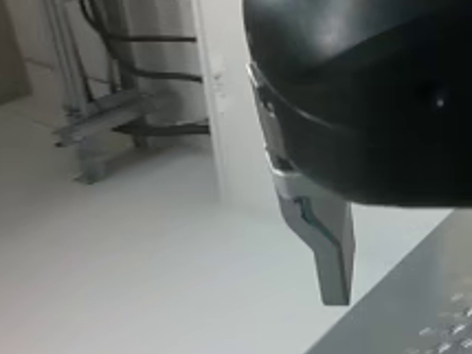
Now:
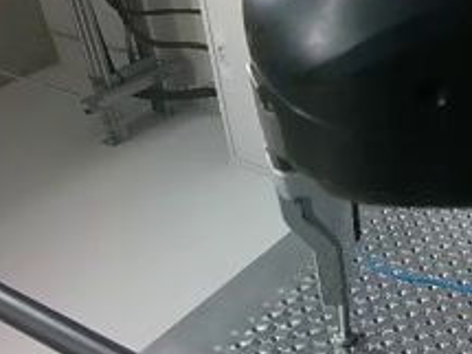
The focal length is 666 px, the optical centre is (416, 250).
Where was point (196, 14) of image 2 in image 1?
[189, 41]
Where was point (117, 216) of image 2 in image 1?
[88, 264]
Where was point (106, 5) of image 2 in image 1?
[86, 26]
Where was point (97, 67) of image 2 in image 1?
[73, 95]
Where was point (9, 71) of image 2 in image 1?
out of view
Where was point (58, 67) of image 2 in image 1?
[30, 98]
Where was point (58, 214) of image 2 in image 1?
[17, 261]
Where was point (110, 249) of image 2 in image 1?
[78, 303]
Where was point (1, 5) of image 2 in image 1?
out of view
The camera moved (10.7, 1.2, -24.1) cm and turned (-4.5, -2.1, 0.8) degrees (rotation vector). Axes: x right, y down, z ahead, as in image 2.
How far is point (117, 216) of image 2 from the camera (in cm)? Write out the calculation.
Same point in image 1: (88, 264)
Lens distortion: small
Without the rotation = (88, 264) rotated by (4.5, 2.1, -0.8) degrees = (117, 216)
Shift in x = 117 − 117 = 0 px, too small to triangulate
Estimated depth ≈ 184.6 cm
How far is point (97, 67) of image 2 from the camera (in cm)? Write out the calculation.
Same point in image 1: (73, 95)
Lens distortion: small
Without the rotation = (73, 95) rotated by (4.5, 2.1, -0.8) degrees = (94, 47)
Shift in y = 47 − 67 = -20 px
Pixels from centre = 47 − 250 = -203 px
Depth = (focal length × move down − pixels from centre × move ahead) ÷ shift = (666 × 1.2 − (-203) × (-24.1)) ÷ (-20) = (799.2 − 4892.3) ÷ (-20) = -4093.1 ÷ (-20) = 204.7 cm
